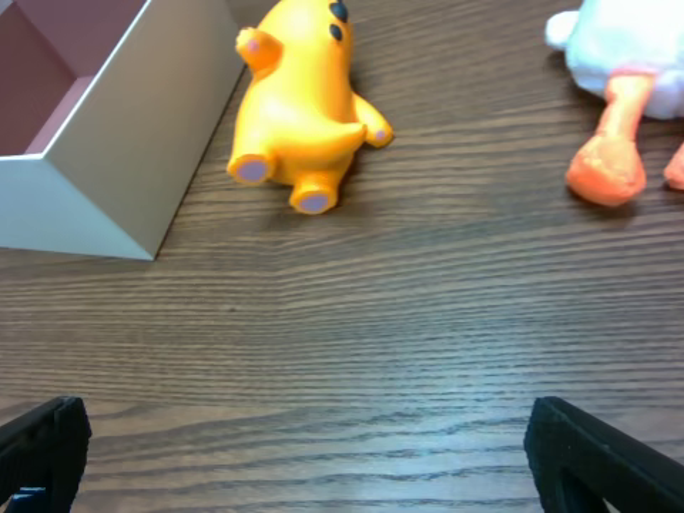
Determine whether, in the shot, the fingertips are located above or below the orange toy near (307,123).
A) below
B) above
A

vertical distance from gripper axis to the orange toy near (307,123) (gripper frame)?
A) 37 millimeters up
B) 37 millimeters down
A

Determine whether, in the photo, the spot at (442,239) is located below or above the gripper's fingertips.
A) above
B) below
A

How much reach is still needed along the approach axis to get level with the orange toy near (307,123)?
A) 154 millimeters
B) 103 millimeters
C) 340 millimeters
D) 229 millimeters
A

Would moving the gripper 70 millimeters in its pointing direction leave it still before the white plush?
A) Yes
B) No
A

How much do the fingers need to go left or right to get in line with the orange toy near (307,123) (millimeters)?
2 millimeters to the right

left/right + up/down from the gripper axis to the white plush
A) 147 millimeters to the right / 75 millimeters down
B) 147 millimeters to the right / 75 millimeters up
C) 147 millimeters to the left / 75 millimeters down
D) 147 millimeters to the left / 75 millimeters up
B

